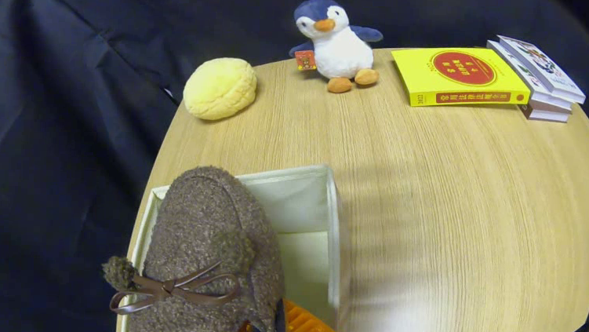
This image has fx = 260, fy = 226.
> Which is nearer to the camera, would you say: the penguin toy located at (336, 47) or the fuzzy brown shoe located at (208, 258)?
the fuzzy brown shoe
> Can you tell how far the yellow book located at (459, 76) is from the camera?
40.1 cm
> Is it the case that the open storage box located at (333, 235) lies farther from the camera than pixel (242, 158)? Write 1 for yes and 0 for no.
0
> How far is pixel (342, 118) from me, looking through this camera?
47.4 cm
> What distance is there between pixel (407, 213) and the fuzzy brown shoe located at (208, 258)?
29.7 cm
> hey which is further back, pixel (416, 98) or pixel (185, 15)
pixel (185, 15)
